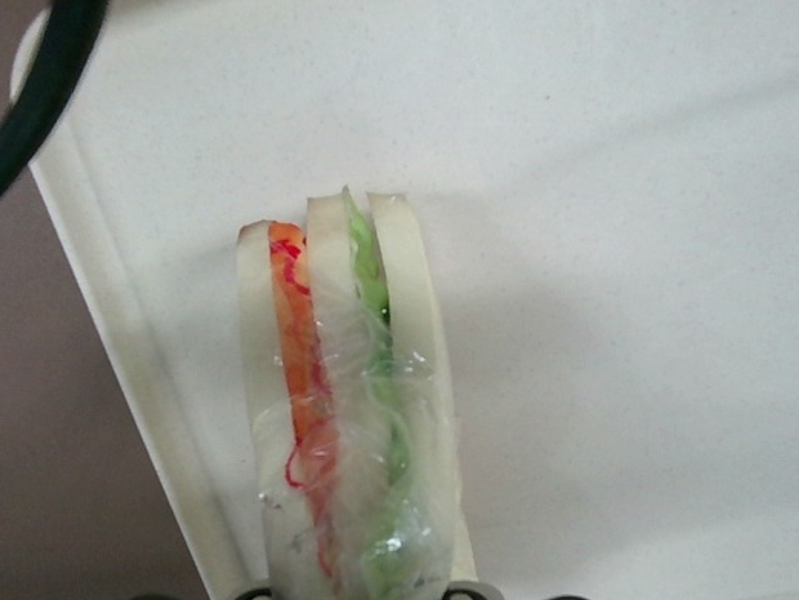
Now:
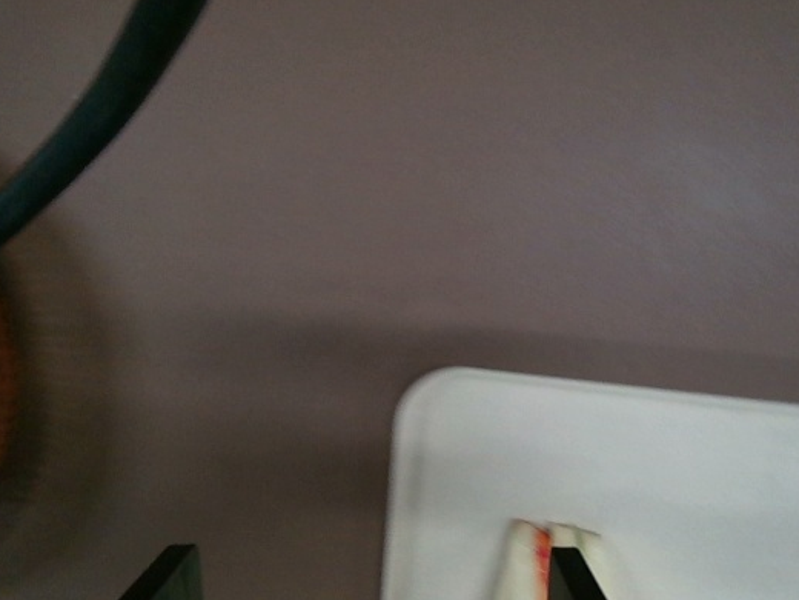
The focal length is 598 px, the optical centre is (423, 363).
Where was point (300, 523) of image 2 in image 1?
[2, 385]
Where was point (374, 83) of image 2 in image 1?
out of view
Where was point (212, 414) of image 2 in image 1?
out of view
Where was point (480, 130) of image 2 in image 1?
out of view
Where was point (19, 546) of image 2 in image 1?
out of view
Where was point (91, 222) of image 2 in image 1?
out of view
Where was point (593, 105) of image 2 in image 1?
out of view
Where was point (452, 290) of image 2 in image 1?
out of view
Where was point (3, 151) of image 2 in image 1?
out of view
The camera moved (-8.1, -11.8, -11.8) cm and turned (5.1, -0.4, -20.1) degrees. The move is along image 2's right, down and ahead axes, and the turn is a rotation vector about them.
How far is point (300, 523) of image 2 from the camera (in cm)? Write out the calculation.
Match in image 1: (2, 385)
Lens distortion: small
With the camera's turn undone = (2, 385) rotated by (-5.1, 0.4, 20.1) degrees = (18, 293)
Shift in x = 18 - 300 = -282 px
Pixels from centre = 18 - 423 = -405 px
Depth = (focal length × move right - pixels from centre × move ahead) / shift = (598 × (-8.1) - (-405) × (-11.8)) / (-282) = (-4843.8 - 4779) / (-282) = -9622.8 / (-282) = 34.1 cm
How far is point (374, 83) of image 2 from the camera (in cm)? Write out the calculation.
Match in image 1: out of view, so can't triangulate
Depth ≈ 29.2 cm
